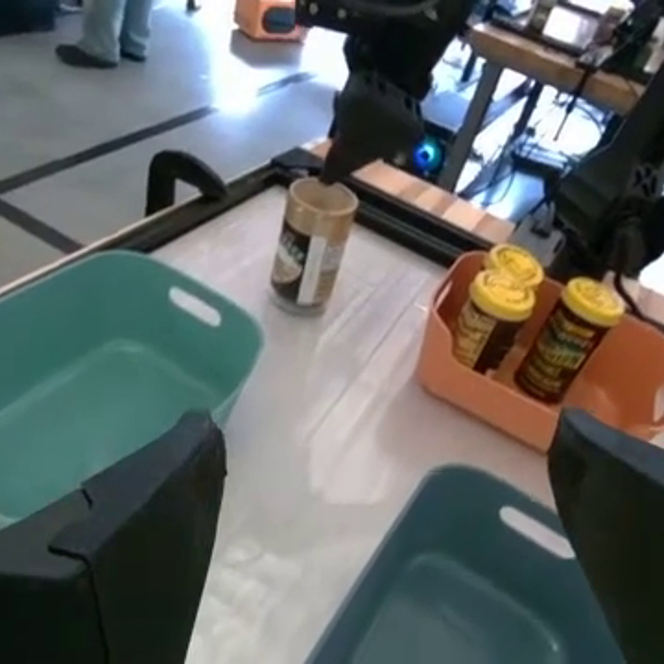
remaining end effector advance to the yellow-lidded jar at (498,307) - 334 mm
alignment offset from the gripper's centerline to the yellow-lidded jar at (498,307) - 116 mm to the right, then 76 mm down
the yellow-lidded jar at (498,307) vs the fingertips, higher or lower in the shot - higher
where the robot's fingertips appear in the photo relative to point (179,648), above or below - above
